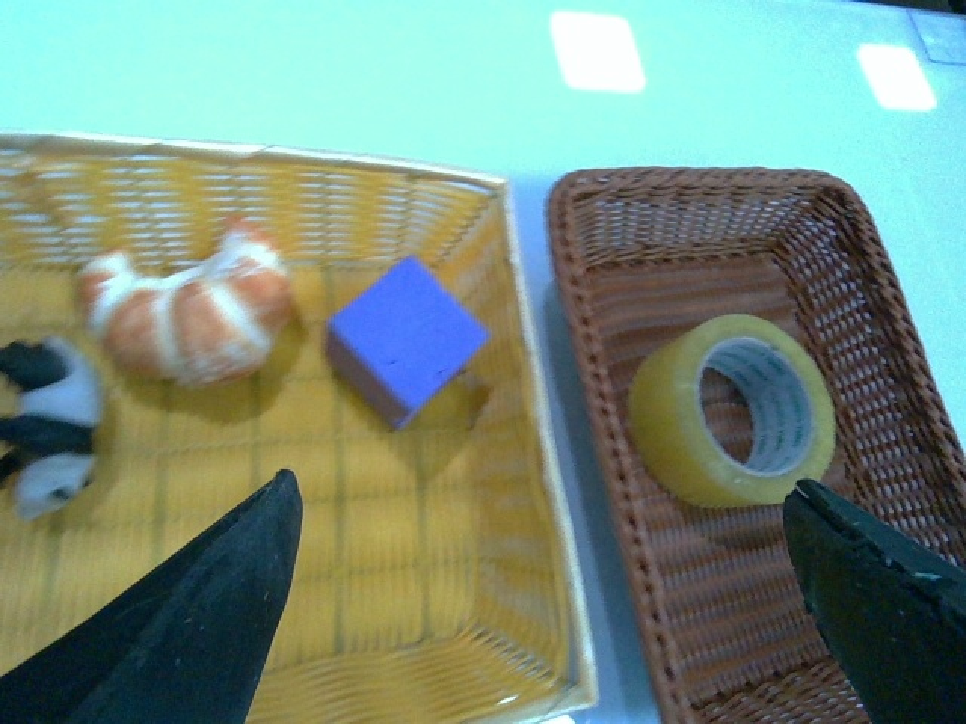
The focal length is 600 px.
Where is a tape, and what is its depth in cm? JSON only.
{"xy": [679, 454], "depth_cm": 32.7}
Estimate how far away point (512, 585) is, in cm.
30.6
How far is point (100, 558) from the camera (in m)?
0.280
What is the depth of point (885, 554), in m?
0.078
